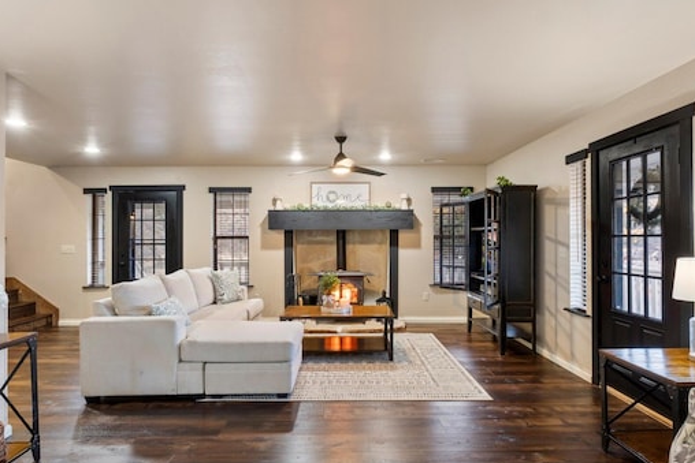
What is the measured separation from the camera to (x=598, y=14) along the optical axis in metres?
2.12

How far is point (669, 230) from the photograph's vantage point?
2.96 metres

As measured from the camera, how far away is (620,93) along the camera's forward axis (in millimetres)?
3327

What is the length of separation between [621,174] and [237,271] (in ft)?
15.8

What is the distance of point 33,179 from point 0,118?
14.1 feet

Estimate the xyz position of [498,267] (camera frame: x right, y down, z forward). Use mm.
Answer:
(1764, 419, 4940)

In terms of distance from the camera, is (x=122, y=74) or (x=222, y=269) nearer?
(x=122, y=74)

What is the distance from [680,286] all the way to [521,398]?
5.12 ft

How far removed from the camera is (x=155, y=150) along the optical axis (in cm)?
533

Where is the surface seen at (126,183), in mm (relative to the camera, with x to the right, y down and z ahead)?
(-3373, -727, 6360)

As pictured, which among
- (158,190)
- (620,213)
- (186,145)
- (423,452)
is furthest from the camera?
(158,190)

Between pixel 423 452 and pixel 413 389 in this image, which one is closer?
pixel 423 452

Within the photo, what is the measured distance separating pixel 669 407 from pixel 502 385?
1.19 metres

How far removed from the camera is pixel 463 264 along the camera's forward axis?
6603 mm

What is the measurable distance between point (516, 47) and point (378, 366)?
3049 mm

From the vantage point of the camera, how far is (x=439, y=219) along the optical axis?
660 centimetres

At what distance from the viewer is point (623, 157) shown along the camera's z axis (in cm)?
343

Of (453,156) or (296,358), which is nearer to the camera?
(296,358)

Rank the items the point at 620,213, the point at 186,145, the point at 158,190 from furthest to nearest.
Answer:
1. the point at 158,190
2. the point at 186,145
3. the point at 620,213

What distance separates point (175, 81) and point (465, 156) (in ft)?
13.5

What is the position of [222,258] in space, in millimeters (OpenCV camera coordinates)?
(-1955, 430, 6509)

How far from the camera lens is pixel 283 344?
3395 mm

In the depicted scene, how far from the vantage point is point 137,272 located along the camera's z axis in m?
6.39
